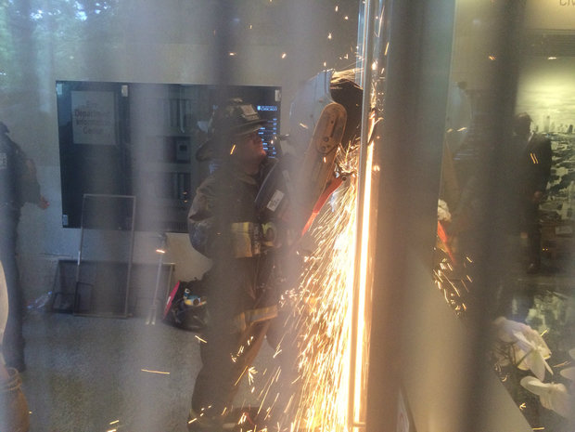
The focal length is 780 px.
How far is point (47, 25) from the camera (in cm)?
554.1
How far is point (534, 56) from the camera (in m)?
2.24
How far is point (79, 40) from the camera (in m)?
5.53
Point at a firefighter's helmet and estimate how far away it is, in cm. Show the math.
Location: (228, 127)
Edge pixels: (196, 158), (252, 105)
Span in the image = √((252 - 196)² + (158 - 105)²) = 77 px
Real span ≈ 38.9 cm
Depth = focal length · real span / span in the image = 780 · 38.9 / 77 = 394.1 cm
